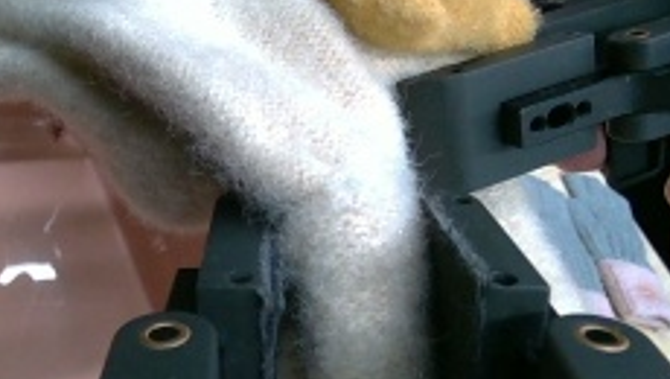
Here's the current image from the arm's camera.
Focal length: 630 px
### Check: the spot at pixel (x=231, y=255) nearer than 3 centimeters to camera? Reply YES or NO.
NO

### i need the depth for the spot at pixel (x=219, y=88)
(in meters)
~0.091 meters

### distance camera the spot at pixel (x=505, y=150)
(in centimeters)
~10.3 centimeters

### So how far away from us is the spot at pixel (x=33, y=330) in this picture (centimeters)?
~24.2 centimeters

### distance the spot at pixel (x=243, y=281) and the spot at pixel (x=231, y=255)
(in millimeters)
~5 millimeters

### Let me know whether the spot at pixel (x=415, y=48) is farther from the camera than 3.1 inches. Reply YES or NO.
YES

